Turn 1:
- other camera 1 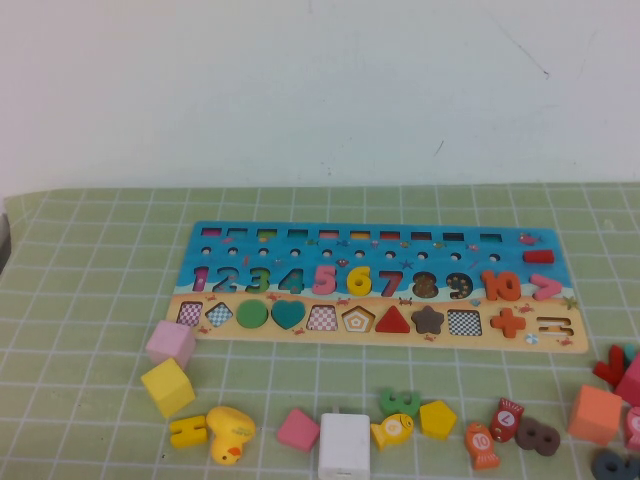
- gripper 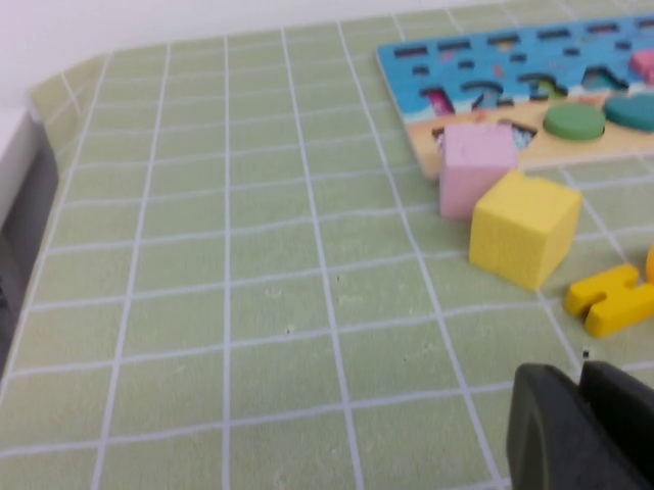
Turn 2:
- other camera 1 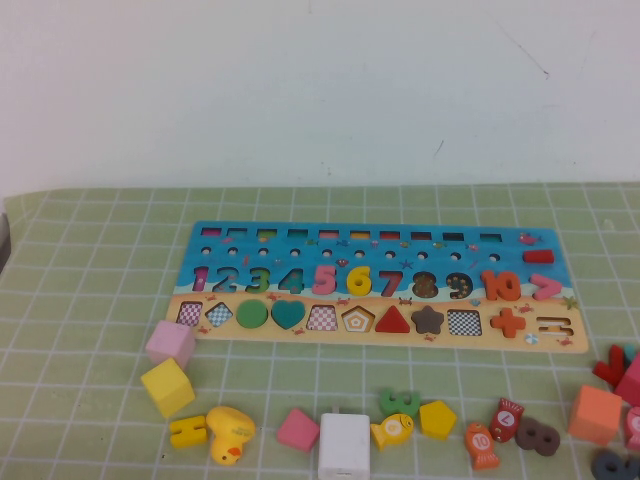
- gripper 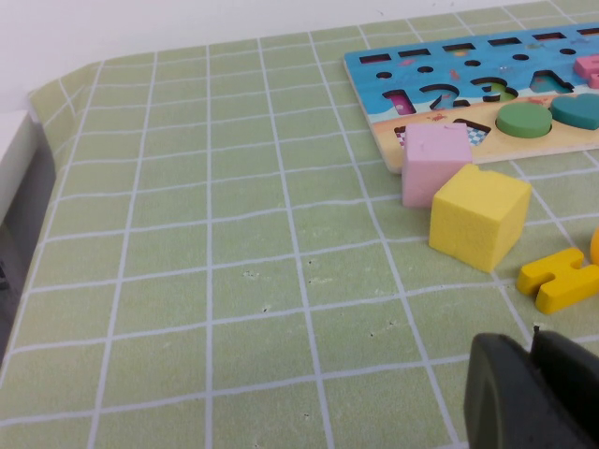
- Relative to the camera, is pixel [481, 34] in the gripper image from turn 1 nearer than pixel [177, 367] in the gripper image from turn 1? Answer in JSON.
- {"result": false}
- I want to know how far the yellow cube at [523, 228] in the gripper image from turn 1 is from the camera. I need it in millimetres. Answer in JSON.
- {"result_mm": 279}
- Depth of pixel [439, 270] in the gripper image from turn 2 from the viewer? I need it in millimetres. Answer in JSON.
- {"result_mm": 302}
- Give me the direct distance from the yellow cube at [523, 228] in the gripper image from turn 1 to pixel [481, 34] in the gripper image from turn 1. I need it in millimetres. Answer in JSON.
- {"result_mm": 289}
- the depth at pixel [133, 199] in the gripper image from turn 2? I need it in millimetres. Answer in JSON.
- {"result_mm": 374}
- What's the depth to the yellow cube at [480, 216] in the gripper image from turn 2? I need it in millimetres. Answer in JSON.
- {"result_mm": 280}
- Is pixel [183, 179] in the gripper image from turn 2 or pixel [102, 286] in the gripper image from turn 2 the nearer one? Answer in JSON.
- {"result": "pixel [102, 286] in the gripper image from turn 2"}
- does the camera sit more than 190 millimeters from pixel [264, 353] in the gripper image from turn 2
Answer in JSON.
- {"result": true}
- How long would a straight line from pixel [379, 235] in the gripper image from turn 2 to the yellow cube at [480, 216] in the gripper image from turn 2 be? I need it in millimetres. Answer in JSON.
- {"result_mm": 65}
